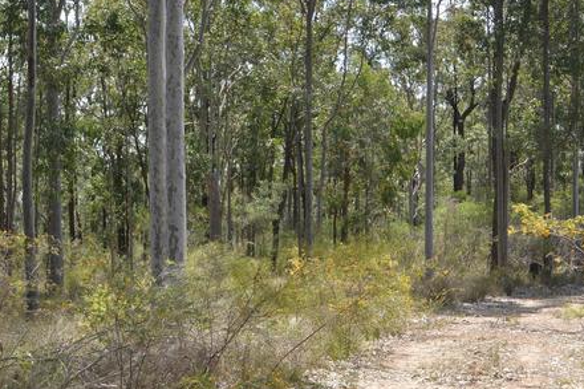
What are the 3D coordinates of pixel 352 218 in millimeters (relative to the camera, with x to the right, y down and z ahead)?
(2395, 969, 31708)

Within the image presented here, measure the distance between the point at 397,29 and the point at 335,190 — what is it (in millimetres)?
9478

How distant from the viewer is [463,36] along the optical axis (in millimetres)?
24994

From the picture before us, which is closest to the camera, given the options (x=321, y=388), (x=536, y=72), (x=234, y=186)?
(x=321, y=388)

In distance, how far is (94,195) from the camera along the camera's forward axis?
32.6m

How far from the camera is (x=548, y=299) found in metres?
19.3

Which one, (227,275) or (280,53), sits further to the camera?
(280,53)

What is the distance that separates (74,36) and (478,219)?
1574 centimetres

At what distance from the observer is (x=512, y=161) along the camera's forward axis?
34.3 metres

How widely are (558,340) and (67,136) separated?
914cm

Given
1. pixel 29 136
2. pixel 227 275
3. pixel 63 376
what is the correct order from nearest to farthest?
pixel 63 376
pixel 227 275
pixel 29 136

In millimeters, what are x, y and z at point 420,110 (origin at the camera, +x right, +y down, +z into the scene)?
(5369, -3465, 33836)

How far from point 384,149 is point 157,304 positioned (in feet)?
79.7

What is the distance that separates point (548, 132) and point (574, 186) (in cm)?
475

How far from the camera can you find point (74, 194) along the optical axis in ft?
101

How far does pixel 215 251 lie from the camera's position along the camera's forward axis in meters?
12.0

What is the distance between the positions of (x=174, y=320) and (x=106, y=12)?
1994cm

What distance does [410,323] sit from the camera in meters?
12.9

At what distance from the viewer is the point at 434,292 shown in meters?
16.4

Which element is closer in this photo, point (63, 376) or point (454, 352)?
point (63, 376)

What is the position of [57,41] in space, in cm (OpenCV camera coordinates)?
(-435, -282, 1514)

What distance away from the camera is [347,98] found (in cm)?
2568

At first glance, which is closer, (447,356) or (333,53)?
(447,356)
